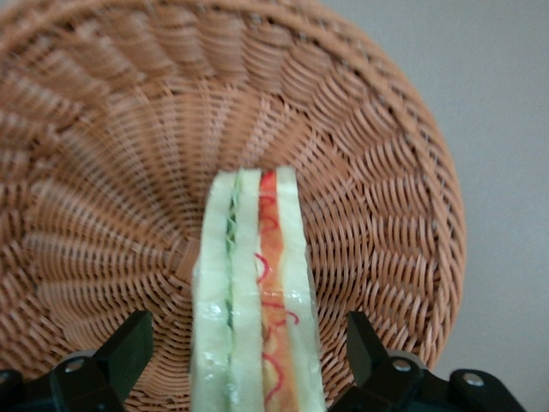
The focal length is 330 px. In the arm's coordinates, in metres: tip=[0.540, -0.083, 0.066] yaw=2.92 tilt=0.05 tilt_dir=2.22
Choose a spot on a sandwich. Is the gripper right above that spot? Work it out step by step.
Sandwich: at (256, 300)
Where the gripper would land: (252, 317)
Gap right in the picture ≈ 0.002 m
Gap up in the picture ≈ 0.018 m
Picture right, in the arm's axes = (cos(yaw), sin(yaw)) = (cos(2.92), sin(2.92)) = (-0.976, 0.220)
Picture up, in the arm's axes = (-sin(yaw), cos(yaw)) = (-0.220, -0.976)
Move = gap right * picture right + gap up * picture up = 0.002 * (-0.976, 0.220) + 0.018 * (-0.220, -0.976) = (-0.006, -0.017) m
New position = tip + move = (0.540, -0.083) + (-0.006, -0.017) = (0.534, -0.100) m
Length of the move = sqrt((-0.006)^2 + (-0.017)^2) = 0.018 m
Lined up (within 0.02 m)? 0.018 < 0.02, so yes
